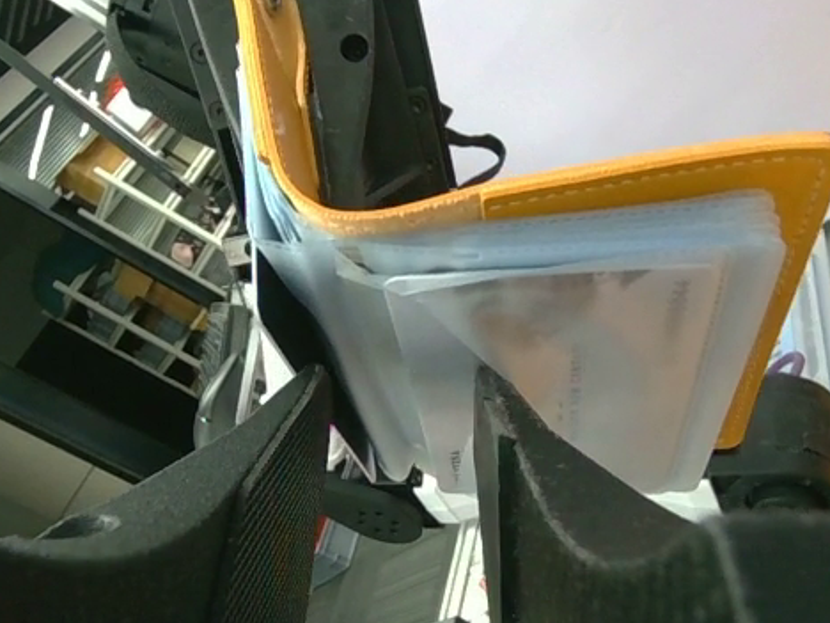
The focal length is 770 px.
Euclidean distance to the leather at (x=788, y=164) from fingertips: 8 centimetres
